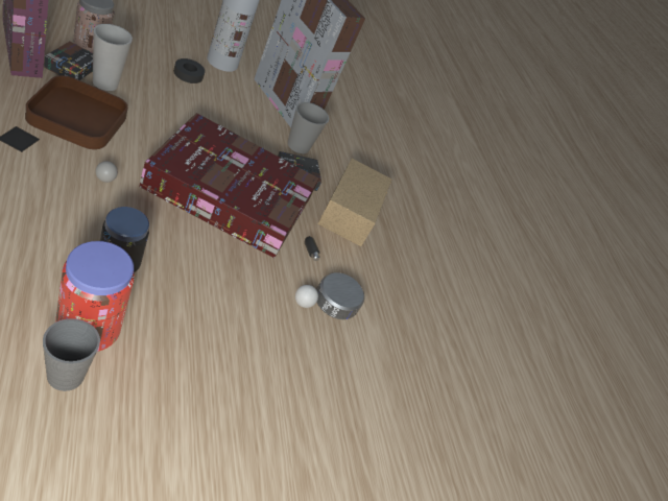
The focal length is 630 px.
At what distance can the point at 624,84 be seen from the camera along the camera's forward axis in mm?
2557

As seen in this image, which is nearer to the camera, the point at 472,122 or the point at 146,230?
the point at 146,230

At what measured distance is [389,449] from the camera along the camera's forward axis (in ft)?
3.159

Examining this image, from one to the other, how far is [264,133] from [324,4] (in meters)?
0.297

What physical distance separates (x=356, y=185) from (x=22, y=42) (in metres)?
0.680

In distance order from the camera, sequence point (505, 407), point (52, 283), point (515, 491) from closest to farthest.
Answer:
point (52, 283)
point (515, 491)
point (505, 407)

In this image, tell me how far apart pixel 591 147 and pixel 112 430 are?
172.4 centimetres

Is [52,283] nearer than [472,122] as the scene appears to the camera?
Yes

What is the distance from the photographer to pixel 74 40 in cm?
132.2

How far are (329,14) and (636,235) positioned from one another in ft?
3.465

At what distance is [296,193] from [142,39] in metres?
0.593

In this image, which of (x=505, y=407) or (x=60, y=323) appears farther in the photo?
(x=505, y=407)

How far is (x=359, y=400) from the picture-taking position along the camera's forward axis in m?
1.003

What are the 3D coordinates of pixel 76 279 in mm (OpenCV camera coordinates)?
(-320, 36, 779)

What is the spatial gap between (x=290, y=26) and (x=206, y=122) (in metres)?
0.318

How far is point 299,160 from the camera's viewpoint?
1.320m

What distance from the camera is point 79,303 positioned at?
79.7 centimetres

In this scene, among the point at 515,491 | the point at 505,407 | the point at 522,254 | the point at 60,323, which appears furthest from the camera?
the point at 522,254

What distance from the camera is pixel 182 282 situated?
102.5cm

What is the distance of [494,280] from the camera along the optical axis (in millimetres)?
1348

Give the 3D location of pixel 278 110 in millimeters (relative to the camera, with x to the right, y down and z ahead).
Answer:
(-130, -328, 1462)

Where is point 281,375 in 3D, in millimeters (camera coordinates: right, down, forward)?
(-82, 195, 978)

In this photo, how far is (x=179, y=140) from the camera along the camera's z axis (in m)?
1.162
